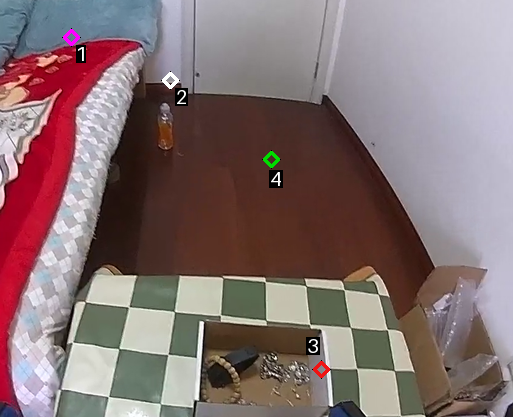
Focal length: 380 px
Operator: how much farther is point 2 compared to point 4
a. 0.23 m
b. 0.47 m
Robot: b.
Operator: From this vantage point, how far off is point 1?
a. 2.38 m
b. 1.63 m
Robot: b.
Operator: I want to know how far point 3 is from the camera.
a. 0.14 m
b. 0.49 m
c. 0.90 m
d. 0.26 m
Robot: b.
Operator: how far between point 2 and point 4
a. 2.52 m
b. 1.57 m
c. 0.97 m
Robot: c.
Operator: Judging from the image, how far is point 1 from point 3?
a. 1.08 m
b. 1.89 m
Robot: b.
